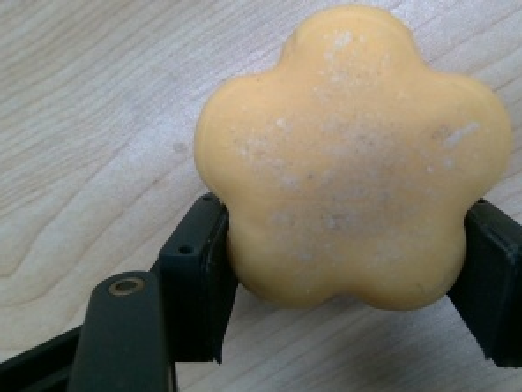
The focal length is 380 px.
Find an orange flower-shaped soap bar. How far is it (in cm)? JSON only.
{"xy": [353, 142], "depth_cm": 6.3}
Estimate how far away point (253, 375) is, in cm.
11.8
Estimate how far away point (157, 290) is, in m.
0.064
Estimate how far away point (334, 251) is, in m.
0.066
